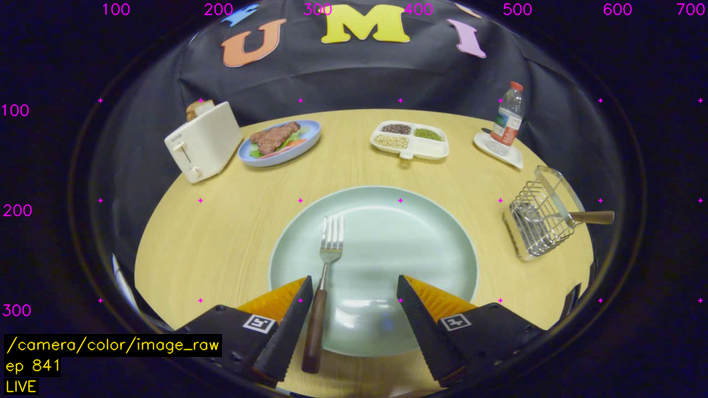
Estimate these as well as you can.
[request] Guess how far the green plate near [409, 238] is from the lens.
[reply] 18.7 cm.
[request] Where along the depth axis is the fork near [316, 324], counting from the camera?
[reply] 10.0 cm.
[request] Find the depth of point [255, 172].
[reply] 30.2 cm.
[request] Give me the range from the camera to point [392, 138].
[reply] 33.6 cm.
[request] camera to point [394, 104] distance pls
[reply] 63.6 cm.
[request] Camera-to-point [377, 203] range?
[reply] 22.0 cm.
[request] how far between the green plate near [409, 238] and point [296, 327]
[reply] 15.1 cm.
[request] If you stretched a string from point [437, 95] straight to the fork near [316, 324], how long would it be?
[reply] 90.5 cm.
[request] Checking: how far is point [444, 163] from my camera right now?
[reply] 29.8 cm.
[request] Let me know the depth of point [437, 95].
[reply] 58.9 cm.
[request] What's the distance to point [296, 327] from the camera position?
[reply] 8.0 cm.
